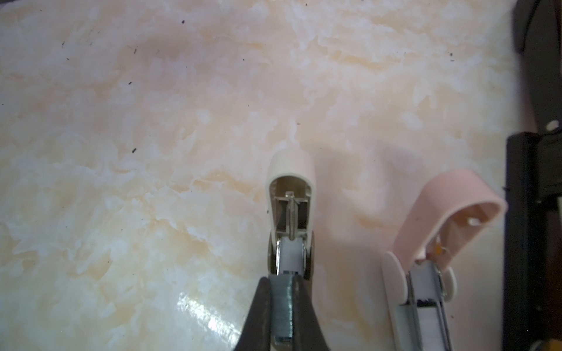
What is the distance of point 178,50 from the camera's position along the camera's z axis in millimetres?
202

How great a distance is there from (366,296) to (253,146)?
0.417 feet

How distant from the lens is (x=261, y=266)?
13.5 centimetres

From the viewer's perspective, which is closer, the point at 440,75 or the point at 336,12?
the point at 440,75

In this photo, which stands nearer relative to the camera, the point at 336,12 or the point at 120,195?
the point at 120,195

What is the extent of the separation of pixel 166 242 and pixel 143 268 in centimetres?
2.2

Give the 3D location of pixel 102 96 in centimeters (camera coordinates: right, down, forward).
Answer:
(-17.5, -7.4, 19.4)

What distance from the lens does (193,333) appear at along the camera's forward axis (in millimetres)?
128

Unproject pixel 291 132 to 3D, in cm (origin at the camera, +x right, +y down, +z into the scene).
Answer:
(1.0, -3.3, 16.3)

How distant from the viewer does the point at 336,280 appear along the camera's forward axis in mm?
129

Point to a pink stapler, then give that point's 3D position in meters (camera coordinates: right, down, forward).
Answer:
[450,213], at (0.063, 0.013, 0.072)

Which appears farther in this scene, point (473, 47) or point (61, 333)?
point (473, 47)

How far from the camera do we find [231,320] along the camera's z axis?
12.8 centimetres

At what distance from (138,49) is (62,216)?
0.545ft

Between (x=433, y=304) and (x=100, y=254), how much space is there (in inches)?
8.75

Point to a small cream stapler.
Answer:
(290, 194)

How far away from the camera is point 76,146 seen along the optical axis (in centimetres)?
18.0

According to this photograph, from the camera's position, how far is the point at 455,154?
145mm

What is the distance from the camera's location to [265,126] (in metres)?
0.167
